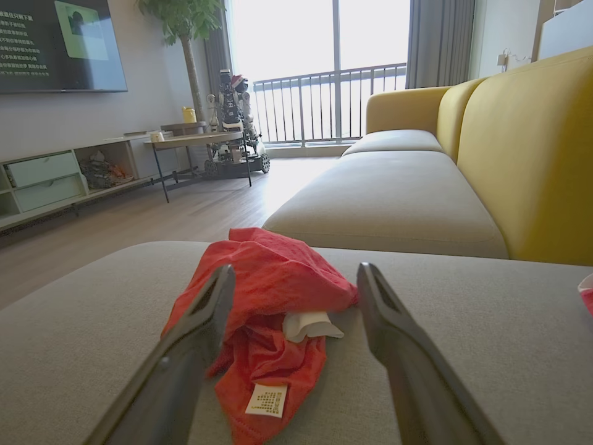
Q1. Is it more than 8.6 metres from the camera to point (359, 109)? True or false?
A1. false

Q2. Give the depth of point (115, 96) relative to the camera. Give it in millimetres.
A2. Point (115, 96) sits about 2777 millimetres away.

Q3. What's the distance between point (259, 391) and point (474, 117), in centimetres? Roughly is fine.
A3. Around 130 centimetres.

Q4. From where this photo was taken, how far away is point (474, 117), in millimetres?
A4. It's roughly 1182 millimetres from the lens.

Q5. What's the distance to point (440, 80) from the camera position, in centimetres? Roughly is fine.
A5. Approximately 331 centimetres.

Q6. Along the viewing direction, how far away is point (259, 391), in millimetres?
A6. Looks like 219 millimetres.

